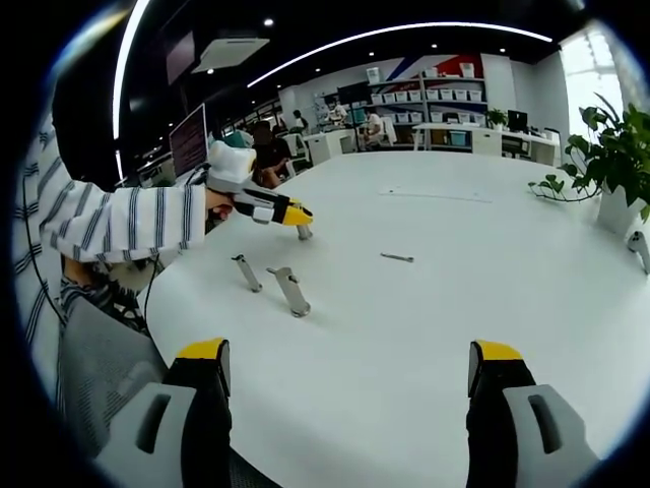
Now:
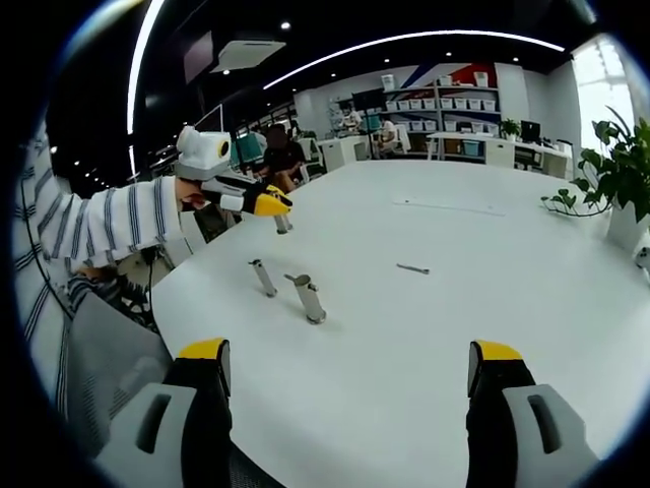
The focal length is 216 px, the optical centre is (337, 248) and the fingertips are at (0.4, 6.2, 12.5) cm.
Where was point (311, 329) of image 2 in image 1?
[298, 323]
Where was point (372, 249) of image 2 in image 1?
[357, 240]
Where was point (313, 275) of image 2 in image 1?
[295, 267]
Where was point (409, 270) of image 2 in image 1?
[392, 258]
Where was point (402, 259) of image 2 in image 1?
[387, 249]
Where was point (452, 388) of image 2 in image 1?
[446, 383]
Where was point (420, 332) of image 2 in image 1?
[408, 323]
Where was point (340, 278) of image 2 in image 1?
[325, 270]
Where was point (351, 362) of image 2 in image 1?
[339, 355]
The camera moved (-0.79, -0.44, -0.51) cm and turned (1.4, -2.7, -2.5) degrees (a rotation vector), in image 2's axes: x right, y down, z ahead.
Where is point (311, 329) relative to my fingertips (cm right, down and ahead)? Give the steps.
Same point in image 1: (298, 323)
Lens distortion: small
With the camera's turn undone = (298, 323) rotated by (-1.4, 2.7, 2.5) degrees = (305, 327)
Shift in x = 305 - 311 = -6 px, too small to triangulate
Depth by eye ~ 24.9 cm
Right of the camera ~ -3.3 cm
Down from the camera ~ 9.9 cm
Offset = (right, down, depth) - fingertips = (-3.3, 9.9, 24.9) - (0.4, 6.2, 12.5) = (-3.7, 3.7, 12.4) cm
Between the fingers? no
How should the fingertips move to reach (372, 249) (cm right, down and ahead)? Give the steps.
Same point in image 1: (357, 240)
Lens distortion: small
With the camera's turn undone = (357, 240) rotated by (-1.4, 2.7, 2.5) degrees = (368, 246)
Shift in x = 368 - 372 = -4 px, too small to triangulate
Depth by eye ~ 37.6 cm
Right of the camera = (x - centre x) * depth / focal length = (372 - 337) * 37.6 / 216 = 6.1 cm
Down from the camera = (y - centre y) * depth / focal length = (249 - 248) * 37.6 / 216 = 0.2 cm
Offset = (right, down, depth) - fingertips = (6.1, 0.2, 37.6) - (0.4, 6.2, 12.5) = (5.7, -6.0, 25.1) cm
Between the fingers? no
